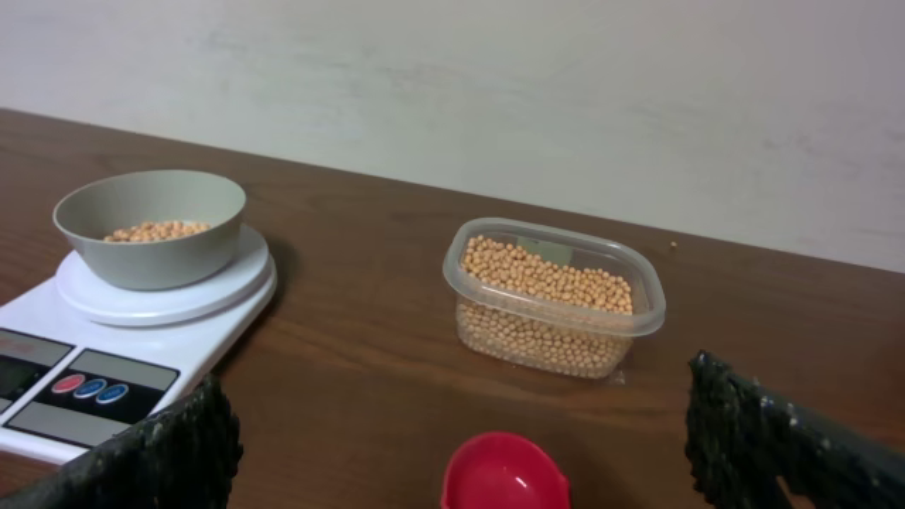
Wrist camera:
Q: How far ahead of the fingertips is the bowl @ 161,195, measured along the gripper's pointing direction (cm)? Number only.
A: 28.4
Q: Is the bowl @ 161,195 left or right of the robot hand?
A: left
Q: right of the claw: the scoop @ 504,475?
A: yes
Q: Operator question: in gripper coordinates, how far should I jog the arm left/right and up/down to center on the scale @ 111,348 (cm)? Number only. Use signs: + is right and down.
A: -21.5, 10.4
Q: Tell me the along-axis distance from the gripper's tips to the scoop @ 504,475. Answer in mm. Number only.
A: 107
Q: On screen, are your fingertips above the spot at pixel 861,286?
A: no
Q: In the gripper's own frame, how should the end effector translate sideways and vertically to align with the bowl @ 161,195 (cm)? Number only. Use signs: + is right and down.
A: -23.6, 4.1
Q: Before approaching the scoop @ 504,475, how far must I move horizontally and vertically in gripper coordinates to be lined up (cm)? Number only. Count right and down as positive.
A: 3.0, 14.6
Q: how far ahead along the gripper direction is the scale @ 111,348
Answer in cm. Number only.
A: 16.3
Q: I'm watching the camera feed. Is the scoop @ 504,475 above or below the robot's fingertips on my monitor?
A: below
